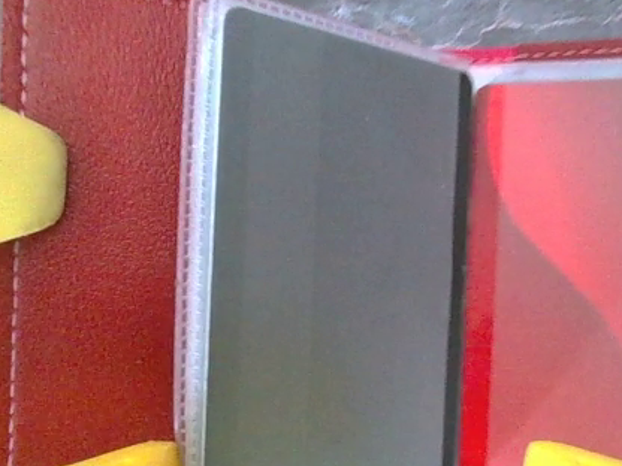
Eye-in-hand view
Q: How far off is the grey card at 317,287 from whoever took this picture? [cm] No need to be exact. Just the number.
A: 10
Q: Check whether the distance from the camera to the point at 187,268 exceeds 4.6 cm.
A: Yes.
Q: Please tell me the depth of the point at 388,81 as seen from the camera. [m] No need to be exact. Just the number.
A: 0.11
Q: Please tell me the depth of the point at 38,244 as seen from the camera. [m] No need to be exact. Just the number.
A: 0.10
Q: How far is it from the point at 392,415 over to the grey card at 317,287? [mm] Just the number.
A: 31
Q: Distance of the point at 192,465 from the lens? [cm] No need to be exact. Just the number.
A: 9
